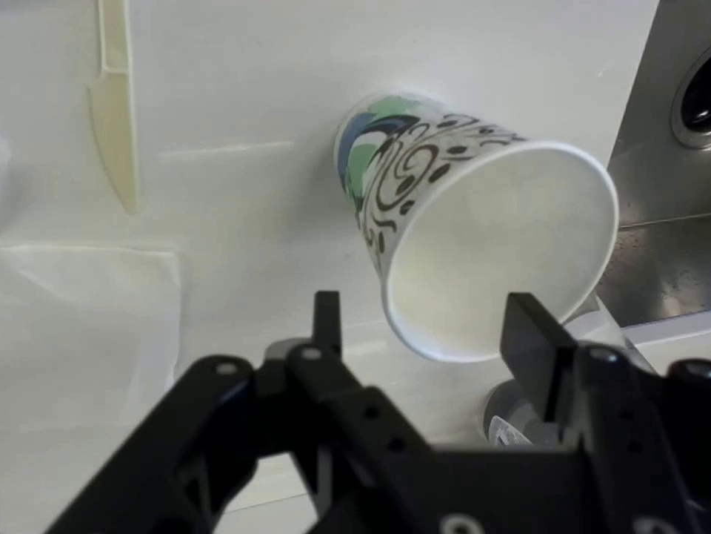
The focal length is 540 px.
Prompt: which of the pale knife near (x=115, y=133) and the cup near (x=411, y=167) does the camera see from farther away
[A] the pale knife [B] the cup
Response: [A] the pale knife

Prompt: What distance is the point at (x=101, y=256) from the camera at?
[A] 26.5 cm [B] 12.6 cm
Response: [A] 26.5 cm

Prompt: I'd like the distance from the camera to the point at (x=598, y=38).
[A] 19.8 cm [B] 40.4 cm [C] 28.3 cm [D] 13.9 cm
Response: [C] 28.3 cm

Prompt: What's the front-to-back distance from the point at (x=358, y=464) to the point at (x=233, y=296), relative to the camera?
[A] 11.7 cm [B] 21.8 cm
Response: [B] 21.8 cm

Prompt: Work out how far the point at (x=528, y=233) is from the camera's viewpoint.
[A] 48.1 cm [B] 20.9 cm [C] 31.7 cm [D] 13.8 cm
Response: [B] 20.9 cm

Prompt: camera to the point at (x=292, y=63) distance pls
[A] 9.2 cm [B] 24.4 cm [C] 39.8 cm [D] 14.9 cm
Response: [B] 24.4 cm

